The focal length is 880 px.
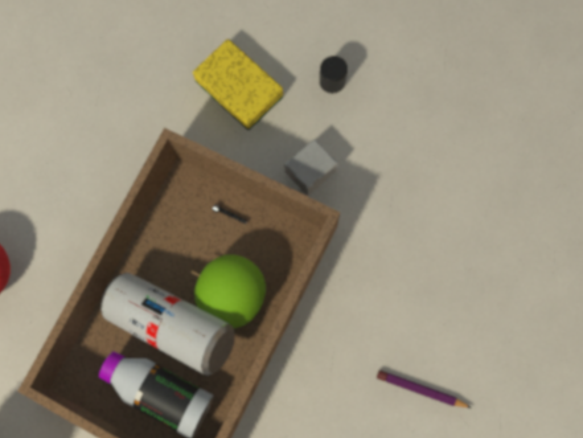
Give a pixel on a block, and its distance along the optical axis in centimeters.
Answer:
(311, 167), 93.4 centimeters

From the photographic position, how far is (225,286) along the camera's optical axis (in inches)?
34.03

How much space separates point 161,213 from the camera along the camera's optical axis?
3.136 ft

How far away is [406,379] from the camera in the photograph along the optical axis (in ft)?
3.01

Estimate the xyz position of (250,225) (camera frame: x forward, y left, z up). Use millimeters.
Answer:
(953, 44, -7)

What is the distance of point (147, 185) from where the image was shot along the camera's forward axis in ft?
2.98

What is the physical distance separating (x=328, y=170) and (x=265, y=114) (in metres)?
0.10

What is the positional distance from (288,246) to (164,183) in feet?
0.50

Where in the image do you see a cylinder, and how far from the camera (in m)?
(333, 74), 0.949 m

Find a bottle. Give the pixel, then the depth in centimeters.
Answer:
(157,392), 86.9 centimeters

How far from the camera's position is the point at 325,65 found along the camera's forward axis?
0.95 metres

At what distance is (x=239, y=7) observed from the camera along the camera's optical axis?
39.76 inches

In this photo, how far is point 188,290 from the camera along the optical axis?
3.078 ft

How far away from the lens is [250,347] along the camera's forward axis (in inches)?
36.44

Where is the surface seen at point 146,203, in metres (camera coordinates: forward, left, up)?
(0.936, 0.155, 0.017)
